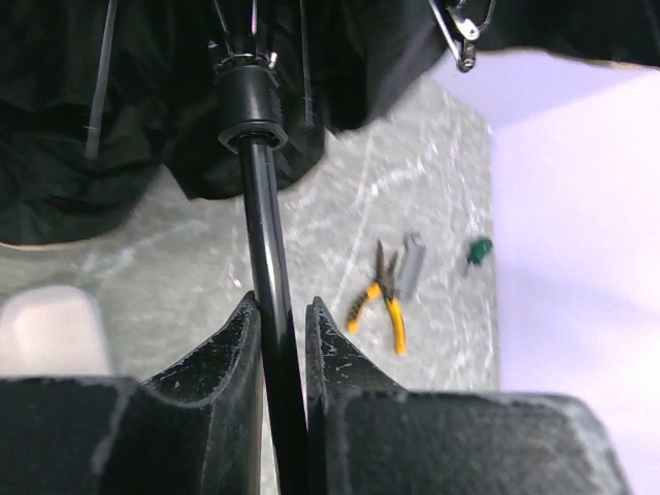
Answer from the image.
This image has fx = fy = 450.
Depth estimate for pixel x=557, y=278, please. (Unit: millimeters) Roughly is fine.

845 mm

Estimate the distance from the camera to pixel x=495, y=366. (Unit: millimeters) Roughly is fine.

838 mm

In the actual world, pixel x=557, y=278 is how far from pixel x=72, y=298? (Unit: millimeters) Roughly is fine.

801 mm

Please estimate how far pixel x=495, y=366 lies from pixel x=550, y=266. (Unit: millimeters) Roughly is fine.

217 mm

Please verify whether the lens is less than 210 mm from pixel x=72, y=298. Write 1 for yes and 0 for no.

0

Is pixel x=550, y=266 set back farther from the camera than pixel x=347, y=263? Write 1 for yes and 0 for no.

1

